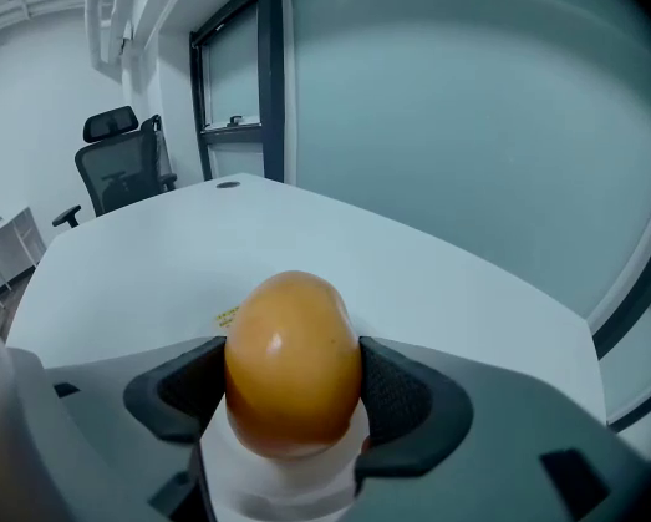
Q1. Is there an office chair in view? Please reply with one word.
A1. Yes

Q2. I need the actual distance from the orange fruit @ (290, 343) to point (390, 270), not the on-screen one.
A2. 19.8cm

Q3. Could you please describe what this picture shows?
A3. A gripper with dark fingertips is holding a smooth, rounded orange object above a white table in a pale room.

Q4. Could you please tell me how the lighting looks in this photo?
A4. The scene is brightly lit, with a cool, slightly bluish-green tint.

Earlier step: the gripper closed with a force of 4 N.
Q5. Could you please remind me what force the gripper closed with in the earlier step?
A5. The gripper closed with a force of 4 N.

Q6. The orange fruit @ (290, 343) and point (412, 213): which one is nearer to the camera?
A6. the orange fruit @ (290, 343)

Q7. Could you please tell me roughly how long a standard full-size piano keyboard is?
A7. A standard 88-key piano keyboard is roughly 1.2 metres long.

